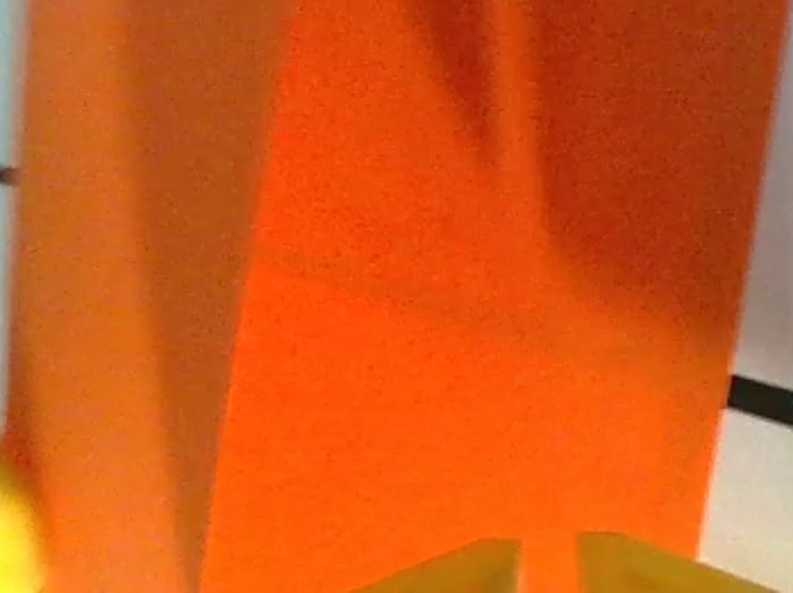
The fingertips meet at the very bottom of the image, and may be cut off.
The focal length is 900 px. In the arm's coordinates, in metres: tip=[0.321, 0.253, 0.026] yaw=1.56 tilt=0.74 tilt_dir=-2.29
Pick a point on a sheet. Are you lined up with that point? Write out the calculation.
Sheet: pixel (505, 153)
Going straight down, the gripper lands at: (626, 538)
Gap right in the image ≈ -0.016 m
Gap up in the image ≈ 0.047 m
Image right, in the arm's axes = (cos(yaw), sin(yaw)) = (cos(1.56), sin(1.56)) = (0.011, 1.000)
Image up, in the arm's axes = (-sin(yaw), cos(yaw)) = (-1.000, 0.011)
Move = gap right · image right + gap up · image up = -0.016 · (0.011, 1.000) + 0.047 · (-1.000, 0.011) = (-0.047, -0.015) m
Target = tip + move = (0.321, 0.253) + (-0.047, -0.015) = (0.274, 0.238) m
Distance to move = √((-0.047)² + (-0.015)²) = 0.049 m
Lined up (within 0.02 m)? 0.049 ≥ 0.02, so no
